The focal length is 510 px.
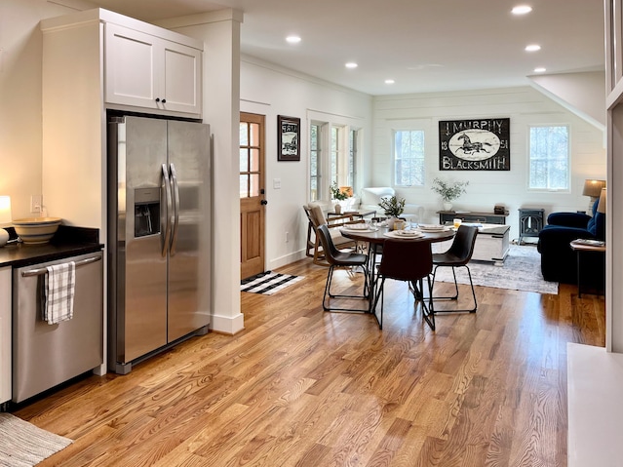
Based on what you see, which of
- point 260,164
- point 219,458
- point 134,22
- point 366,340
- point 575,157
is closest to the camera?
point 219,458

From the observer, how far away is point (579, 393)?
45.6 inches

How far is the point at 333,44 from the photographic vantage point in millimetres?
5447

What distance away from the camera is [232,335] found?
161 inches

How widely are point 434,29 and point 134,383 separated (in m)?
4.01

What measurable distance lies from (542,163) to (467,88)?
1808mm

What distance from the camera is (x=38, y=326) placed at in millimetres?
2846

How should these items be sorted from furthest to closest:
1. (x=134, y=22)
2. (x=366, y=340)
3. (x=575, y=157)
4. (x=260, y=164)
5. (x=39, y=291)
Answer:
(x=575, y=157) → (x=260, y=164) → (x=366, y=340) → (x=134, y=22) → (x=39, y=291)

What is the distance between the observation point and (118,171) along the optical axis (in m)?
3.24

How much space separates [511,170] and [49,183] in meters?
7.65

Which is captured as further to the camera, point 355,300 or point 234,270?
point 355,300

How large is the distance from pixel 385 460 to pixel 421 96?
8.17 metres

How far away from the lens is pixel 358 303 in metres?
5.07

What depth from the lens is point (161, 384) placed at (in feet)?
10.5

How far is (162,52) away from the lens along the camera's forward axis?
11.8 ft

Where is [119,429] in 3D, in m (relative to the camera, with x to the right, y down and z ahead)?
(-0.99, 1.01, 2.64)

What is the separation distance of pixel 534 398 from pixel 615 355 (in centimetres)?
179

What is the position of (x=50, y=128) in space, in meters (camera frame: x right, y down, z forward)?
(-1.73, -0.70, 3.41)

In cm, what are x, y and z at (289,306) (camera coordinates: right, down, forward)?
(-22, 70, 494)

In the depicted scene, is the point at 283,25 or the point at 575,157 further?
the point at 575,157

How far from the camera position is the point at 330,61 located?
6384 mm

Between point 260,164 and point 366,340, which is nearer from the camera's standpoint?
point 366,340

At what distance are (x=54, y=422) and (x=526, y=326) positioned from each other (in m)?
3.58
